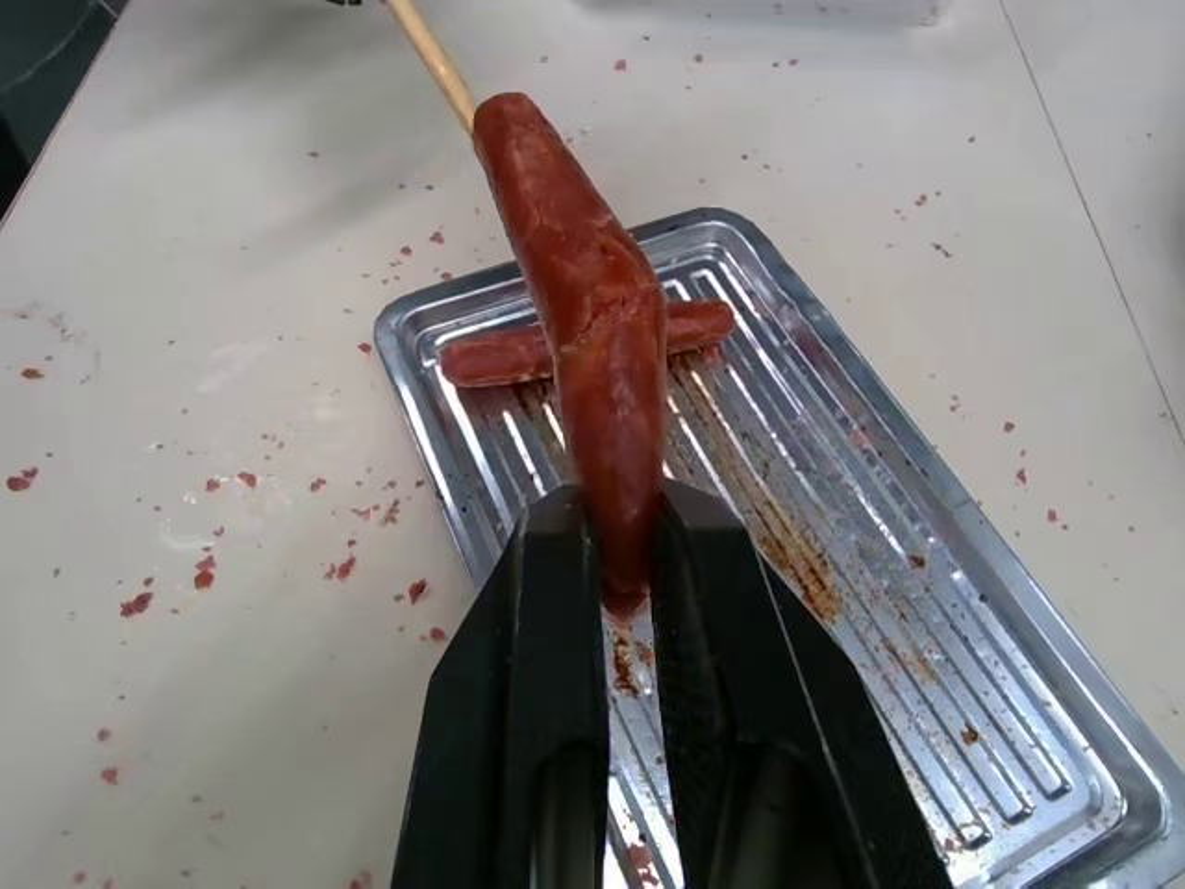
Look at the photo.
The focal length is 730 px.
please estimate depth for the sausage at (595, 286)
I need it in inches.
Around 4.0 inches
Let's figure out how wide the sausage at (595, 286) is. I need it in inches.
Around 0.6 inches
